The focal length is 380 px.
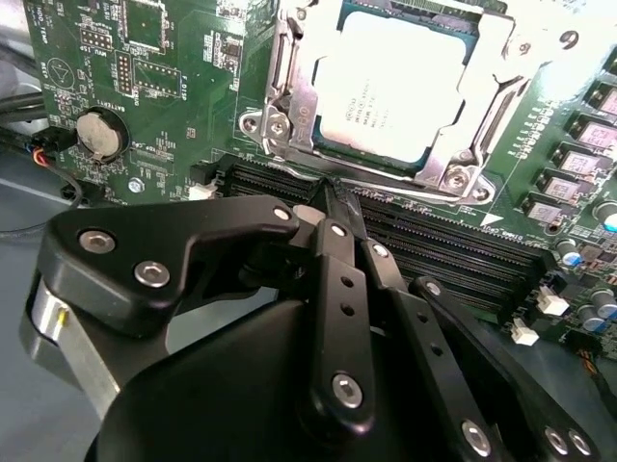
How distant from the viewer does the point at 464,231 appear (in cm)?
15.8

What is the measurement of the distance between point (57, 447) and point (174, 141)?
117mm

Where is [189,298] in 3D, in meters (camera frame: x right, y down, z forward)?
(-0.029, 0.018, 0.095)

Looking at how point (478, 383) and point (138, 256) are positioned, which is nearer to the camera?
point (138, 256)

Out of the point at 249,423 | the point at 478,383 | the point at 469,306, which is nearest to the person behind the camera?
the point at 249,423

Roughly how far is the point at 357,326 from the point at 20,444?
0.107 metres

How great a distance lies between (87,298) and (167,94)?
0.110 m

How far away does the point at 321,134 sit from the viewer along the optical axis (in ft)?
0.465

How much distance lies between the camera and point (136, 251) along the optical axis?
0.075 metres

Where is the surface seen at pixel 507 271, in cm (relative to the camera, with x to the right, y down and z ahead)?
(8.5, 1.9, 16.1)

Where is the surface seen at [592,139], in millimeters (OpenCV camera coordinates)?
(92, -29, 122)

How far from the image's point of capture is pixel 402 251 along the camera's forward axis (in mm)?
169

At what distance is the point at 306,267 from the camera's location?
0.111m

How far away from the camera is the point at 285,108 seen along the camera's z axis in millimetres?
141

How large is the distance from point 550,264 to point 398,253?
59mm

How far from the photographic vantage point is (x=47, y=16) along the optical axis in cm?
14.8

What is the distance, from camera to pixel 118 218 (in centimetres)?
8.1

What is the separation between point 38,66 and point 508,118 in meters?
0.188

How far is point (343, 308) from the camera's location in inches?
3.37

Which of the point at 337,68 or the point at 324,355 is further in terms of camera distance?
the point at 337,68

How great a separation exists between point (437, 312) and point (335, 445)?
0.062m

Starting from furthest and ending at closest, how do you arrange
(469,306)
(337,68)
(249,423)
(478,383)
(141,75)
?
(469,306) > (141,75) > (337,68) > (478,383) > (249,423)

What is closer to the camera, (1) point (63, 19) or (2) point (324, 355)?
(2) point (324, 355)
